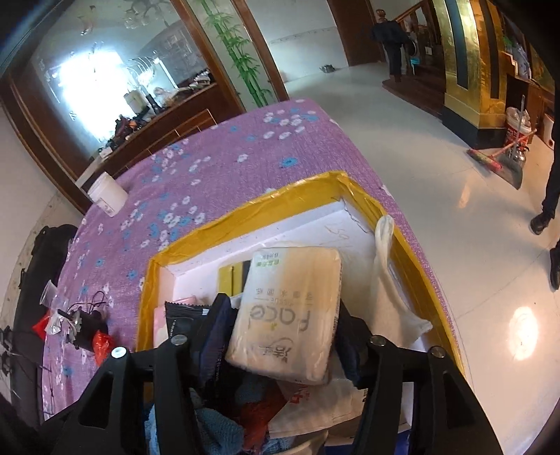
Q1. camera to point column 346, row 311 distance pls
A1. 0.095 m

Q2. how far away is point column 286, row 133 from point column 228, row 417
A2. 0.408 m

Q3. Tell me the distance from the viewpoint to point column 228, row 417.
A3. 0.103 m

